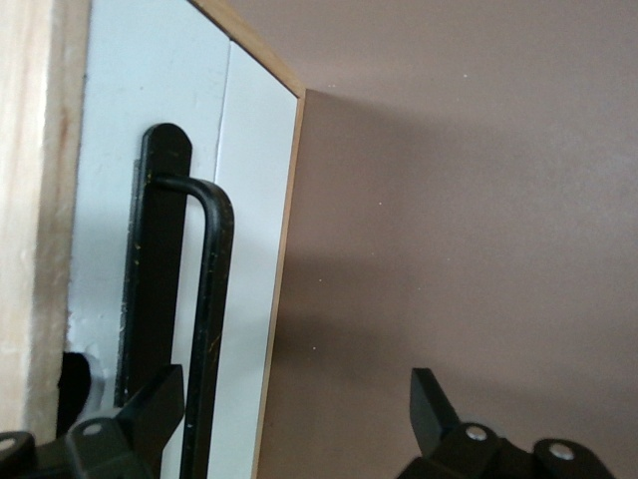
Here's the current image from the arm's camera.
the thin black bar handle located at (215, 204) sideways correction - left by 31mm
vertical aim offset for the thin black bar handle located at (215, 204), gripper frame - up by 79mm
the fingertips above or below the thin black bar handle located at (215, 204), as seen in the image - below
